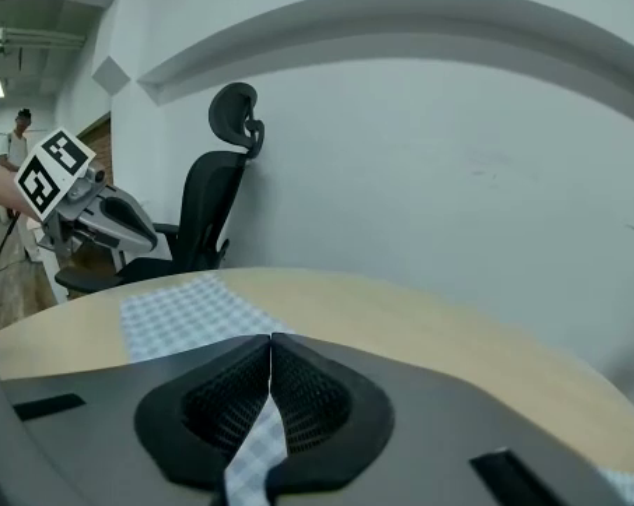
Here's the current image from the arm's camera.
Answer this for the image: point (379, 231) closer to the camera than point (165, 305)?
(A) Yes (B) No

B

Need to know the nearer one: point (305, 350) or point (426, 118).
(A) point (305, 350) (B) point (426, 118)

A

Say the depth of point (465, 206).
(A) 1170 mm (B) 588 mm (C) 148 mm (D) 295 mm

B

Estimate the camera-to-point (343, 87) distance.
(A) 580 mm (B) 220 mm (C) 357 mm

A

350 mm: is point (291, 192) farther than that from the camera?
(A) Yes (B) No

A

